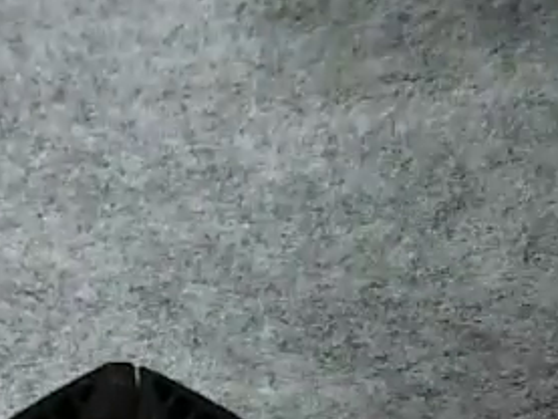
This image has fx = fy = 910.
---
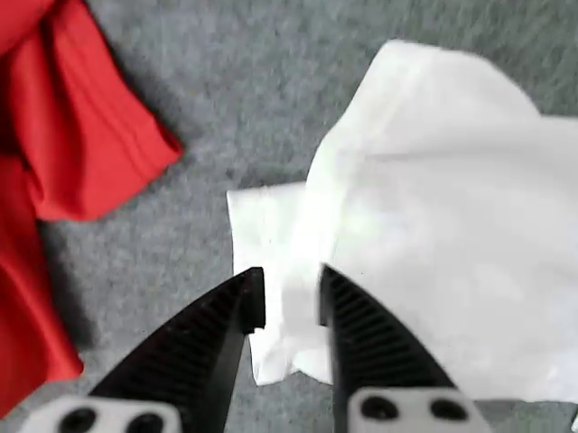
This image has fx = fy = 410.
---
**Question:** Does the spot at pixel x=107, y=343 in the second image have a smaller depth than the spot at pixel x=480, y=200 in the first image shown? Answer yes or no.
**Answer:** no

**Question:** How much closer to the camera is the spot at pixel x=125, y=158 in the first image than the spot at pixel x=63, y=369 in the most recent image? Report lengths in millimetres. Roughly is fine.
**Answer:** 36

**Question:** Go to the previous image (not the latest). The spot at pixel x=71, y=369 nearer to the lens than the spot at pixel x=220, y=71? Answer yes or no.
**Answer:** no

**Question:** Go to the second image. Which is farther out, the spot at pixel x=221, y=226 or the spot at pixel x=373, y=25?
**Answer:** spot at pixel x=221, y=226

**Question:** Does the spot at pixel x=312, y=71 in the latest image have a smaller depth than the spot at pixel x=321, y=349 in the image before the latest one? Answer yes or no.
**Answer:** yes

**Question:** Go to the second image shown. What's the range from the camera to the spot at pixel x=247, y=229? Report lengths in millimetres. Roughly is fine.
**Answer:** 182

